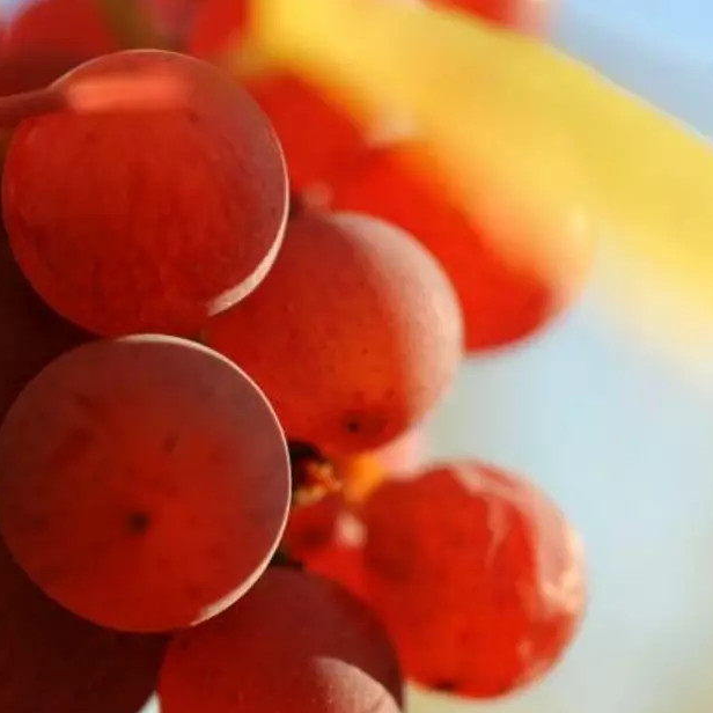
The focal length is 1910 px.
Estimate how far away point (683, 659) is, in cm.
16.6
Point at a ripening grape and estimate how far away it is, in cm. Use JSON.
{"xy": [141, 483], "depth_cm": 9.5}
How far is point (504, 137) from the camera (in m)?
0.12
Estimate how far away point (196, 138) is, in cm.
9.8
